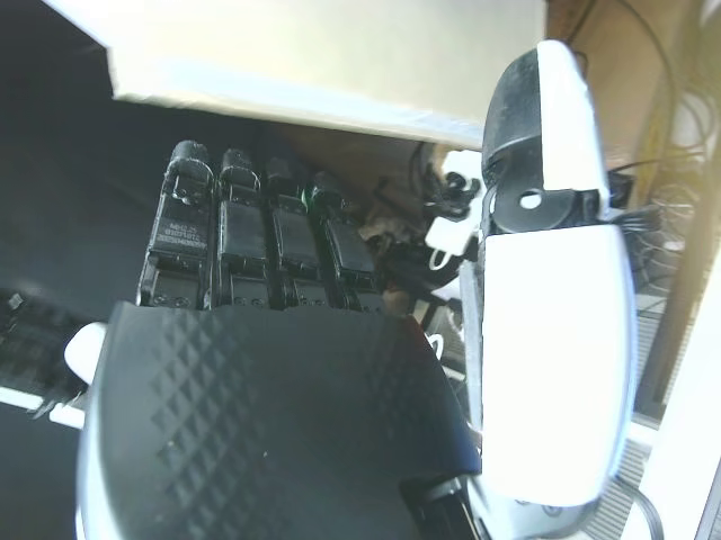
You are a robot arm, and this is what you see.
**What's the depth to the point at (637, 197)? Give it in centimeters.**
44.4 cm

